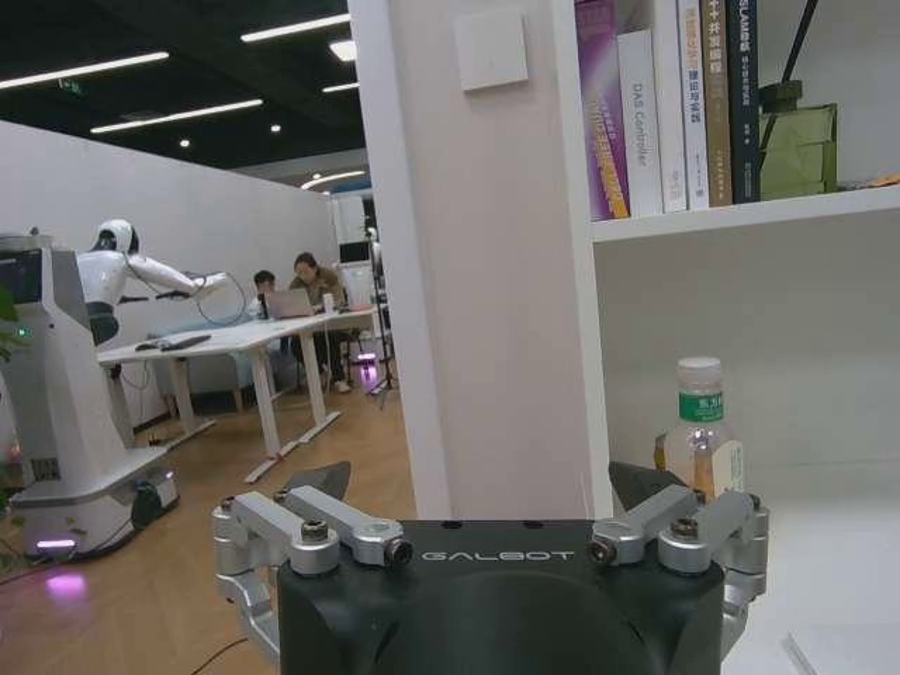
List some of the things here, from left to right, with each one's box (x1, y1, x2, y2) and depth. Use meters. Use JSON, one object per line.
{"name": "green plant", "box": [0, 287, 25, 515], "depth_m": 2.095}
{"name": "green plant", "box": [0, 539, 21, 575], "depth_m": 2.333}
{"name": "white table", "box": [98, 309, 374, 482], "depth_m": 3.201}
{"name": "laptop", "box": [266, 288, 315, 319], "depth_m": 4.332}
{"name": "white wall switch", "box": [454, 8, 529, 91], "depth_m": 0.701}
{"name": "book", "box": [575, 0, 629, 219], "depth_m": 0.513}
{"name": "book", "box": [617, 30, 662, 218], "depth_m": 0.514}
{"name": "book", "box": [633, 0, 688, 212], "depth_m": 0.509}
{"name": "clear plastic bottle", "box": [664, 357, 742, 501], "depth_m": 0.524}
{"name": "book", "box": [678, 0, 710, 210], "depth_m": 0.498}
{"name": "book", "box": [702, 0, 733, 207], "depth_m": 0.500}
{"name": "white table", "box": [723, 460, 900, 675], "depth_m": 0.567}
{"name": "book", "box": [727, 0, 761, 204], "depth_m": 0.506}

